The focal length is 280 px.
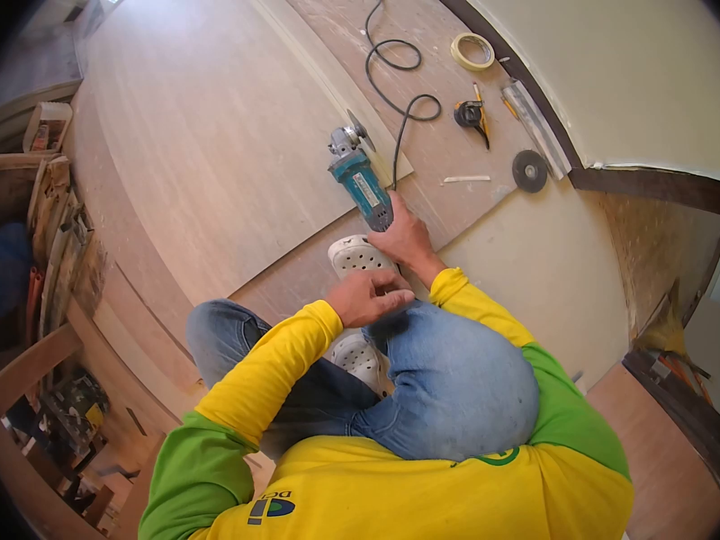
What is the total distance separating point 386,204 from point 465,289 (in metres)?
0.200

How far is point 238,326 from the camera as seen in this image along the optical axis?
402mm

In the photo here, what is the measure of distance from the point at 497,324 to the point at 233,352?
15.24 inches

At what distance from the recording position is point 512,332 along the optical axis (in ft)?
1.112

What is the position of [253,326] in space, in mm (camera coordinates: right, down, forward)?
(-174, 91, 422)

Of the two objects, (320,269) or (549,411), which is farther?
(320,269)

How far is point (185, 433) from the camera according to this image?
0.223m

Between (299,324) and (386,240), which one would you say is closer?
(299,324)

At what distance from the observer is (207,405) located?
279 mm

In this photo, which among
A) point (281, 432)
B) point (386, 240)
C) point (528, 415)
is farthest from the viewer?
point (386, 240)

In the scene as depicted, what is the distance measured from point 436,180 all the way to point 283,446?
581 mm

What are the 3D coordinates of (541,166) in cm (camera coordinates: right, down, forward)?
(42.9, -25.0, 52.7)

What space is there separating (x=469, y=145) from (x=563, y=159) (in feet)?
0.841

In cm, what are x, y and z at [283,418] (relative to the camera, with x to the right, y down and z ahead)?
(-12.5, 23.8, 39.2)

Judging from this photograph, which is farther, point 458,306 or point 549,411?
point 458,306

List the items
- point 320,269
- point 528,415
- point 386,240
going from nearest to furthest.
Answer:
point 528,415 → point 386,240 → point 320,269

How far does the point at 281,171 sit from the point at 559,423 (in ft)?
1.941

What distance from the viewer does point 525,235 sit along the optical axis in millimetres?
595

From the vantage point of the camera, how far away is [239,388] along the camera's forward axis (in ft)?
0.996

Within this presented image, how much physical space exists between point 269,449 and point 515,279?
2.218 ft

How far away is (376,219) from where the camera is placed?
0.489 metres

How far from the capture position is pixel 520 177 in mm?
530

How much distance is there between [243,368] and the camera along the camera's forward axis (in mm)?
326
